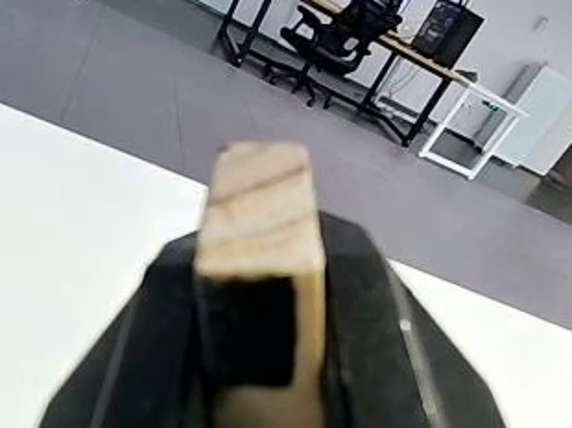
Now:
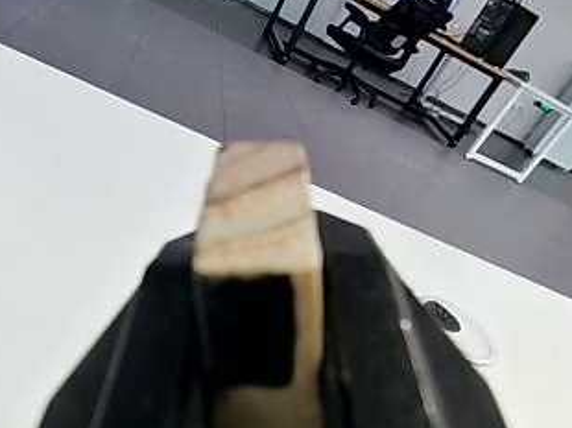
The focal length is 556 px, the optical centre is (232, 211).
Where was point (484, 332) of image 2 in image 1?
hidden
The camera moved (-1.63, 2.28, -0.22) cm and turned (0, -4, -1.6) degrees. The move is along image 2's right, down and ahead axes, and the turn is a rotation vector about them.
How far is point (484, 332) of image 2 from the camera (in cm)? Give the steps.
Same point in image 1: hidden, so can't triangulate
Depth ~ 45.1 cm
